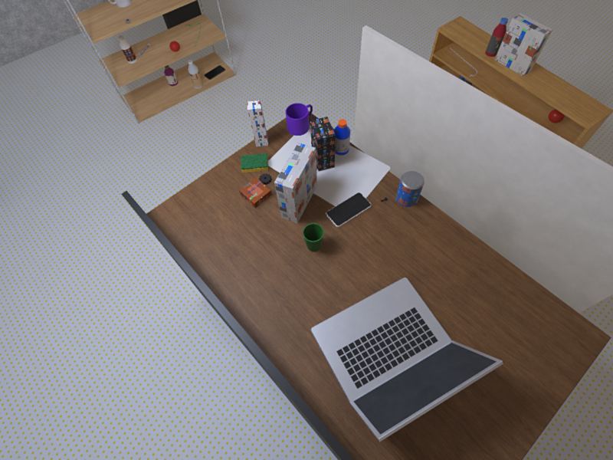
Quick one: depth of the box at x=296, y=182? Answer: 1.16 metres
In this picture, how far from the camera is the phone at x=348, y=209? Answer: 1.32 metres
Which sits closer to the camera, the bottle at x=342, y=137 or the laptop at x=396, y=358, in this frame? Answer: The laptop
